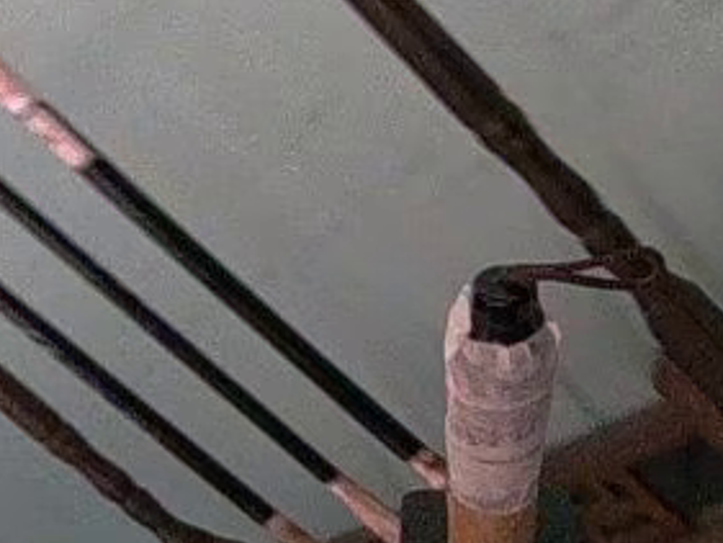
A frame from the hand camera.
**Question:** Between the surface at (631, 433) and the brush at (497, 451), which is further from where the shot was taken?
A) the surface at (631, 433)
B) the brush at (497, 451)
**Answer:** A) the surface at (631, 433)

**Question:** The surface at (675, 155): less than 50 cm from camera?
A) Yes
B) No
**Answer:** A) Yes

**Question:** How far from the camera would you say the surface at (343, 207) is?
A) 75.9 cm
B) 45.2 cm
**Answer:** B) 45.2 cm

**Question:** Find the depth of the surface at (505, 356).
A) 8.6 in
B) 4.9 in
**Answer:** B) 4.9 in

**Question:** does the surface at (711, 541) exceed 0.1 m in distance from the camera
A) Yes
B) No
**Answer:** A) Yes

